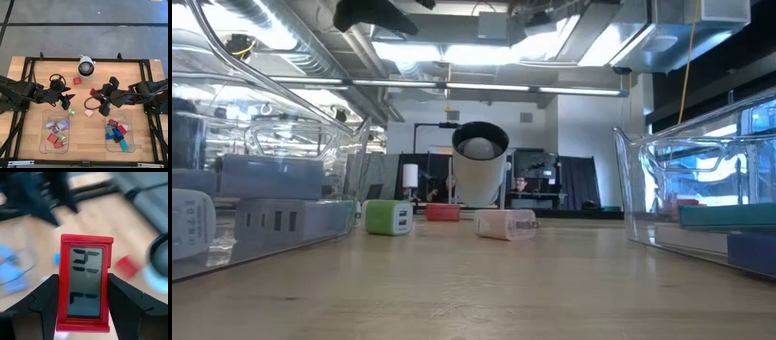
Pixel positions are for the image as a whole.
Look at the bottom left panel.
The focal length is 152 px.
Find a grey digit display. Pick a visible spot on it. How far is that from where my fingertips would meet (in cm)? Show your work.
Where the fingertips would meet: pixel (84, 281), depth ≈ 10.9 cm
Grey digit display: pixel (85, 284), depth ≈ 9.8 cm
Forward = object depth - fingertip depth = 9.8 - 10.9 = -1.1 cm
Right of the fingertips ≈ 0.0 cm
Down from the fingertips ≈ 0.0 cm
Total distance = √(forward² + right² + down²) = √((-1.1)² + 0.0² + 0.0²) = 1.1 cm
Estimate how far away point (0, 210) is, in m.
0.559
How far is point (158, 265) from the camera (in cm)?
36.5
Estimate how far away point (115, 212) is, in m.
0.610
